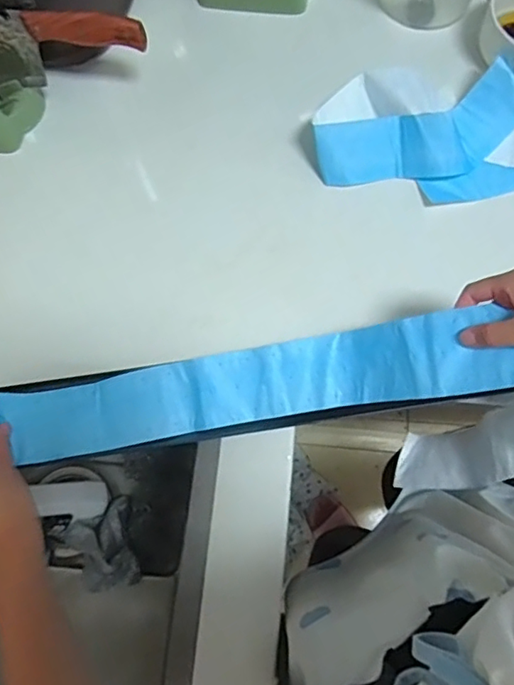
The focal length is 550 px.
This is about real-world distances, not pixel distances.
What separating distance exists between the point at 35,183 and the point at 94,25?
18.5cm

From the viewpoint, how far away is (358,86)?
1.956 feet

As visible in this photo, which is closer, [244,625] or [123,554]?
[244,625]

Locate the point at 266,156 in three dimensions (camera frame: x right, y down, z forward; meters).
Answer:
(0.011, -0.220, 0.628)

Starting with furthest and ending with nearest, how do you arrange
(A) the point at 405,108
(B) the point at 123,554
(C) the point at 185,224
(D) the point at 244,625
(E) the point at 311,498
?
(E) the point at 311,498 > (B) the point at 123,554 > (C) the point at 185,224 > (A) the point at 405,108 > (D) the point at 244,625

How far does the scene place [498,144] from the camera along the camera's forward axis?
0.60 meters

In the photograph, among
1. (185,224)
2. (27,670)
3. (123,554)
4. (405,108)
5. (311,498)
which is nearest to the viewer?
(27,670)

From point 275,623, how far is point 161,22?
2.450ft

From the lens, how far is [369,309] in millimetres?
586

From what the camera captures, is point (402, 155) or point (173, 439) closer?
point (173, 439)

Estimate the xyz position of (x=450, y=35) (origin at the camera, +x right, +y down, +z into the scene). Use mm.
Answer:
(238, -379, 634)

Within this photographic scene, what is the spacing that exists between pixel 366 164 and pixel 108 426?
386 mm

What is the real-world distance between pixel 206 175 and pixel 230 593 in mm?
440

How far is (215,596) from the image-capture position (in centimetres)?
51.6

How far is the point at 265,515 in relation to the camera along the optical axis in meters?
0.54

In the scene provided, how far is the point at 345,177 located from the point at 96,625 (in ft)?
2.05

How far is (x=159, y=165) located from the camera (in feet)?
2.10

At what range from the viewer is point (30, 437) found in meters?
0.53

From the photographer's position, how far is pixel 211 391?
1.751 feet

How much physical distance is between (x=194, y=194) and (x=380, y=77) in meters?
0.25

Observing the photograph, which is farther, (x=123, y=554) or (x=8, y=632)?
(x=123, y=554)

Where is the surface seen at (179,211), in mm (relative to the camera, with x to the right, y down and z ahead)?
(-89, -152, 626)

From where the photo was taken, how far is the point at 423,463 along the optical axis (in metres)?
0.65
